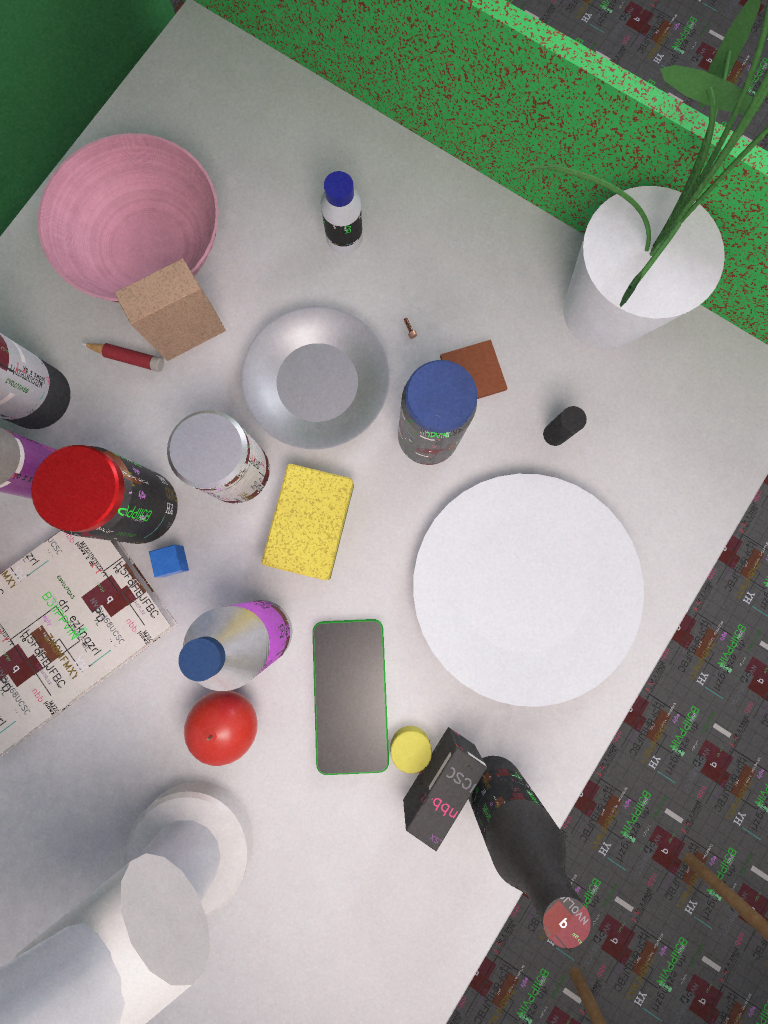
Q: What distance separates the jar at pixel (436, 411) from the spot at (82, 958)?
A: 17.5 inches.
Q: What distance separates the spot at (626, 198) from the bottle at pixel (234, 644)?
A: 19.0 inches.
Q: What distance separates the spot at (102, 625) from the cylinder at pixel (410, 749)?
A: 13.5 inches.
Q: What distance separates the spot at (541, 381) from the spot at (91, 519)?
A: 18.9 inches.
Q: What distance separates the spot at (209, 777) from the spot at (636, 745)?
A: 45.8 inches.
Q: I want to know how far the spot at (91, 519) is from the camera.
A: 18.6 inches.
Q: Range to the cylinder at pixel (410, 749)?
A: 22.2 inches.
Q: Tell me the distance from the viewpoint to the jar at pixel (436, 411).
A: 18.8 inches.
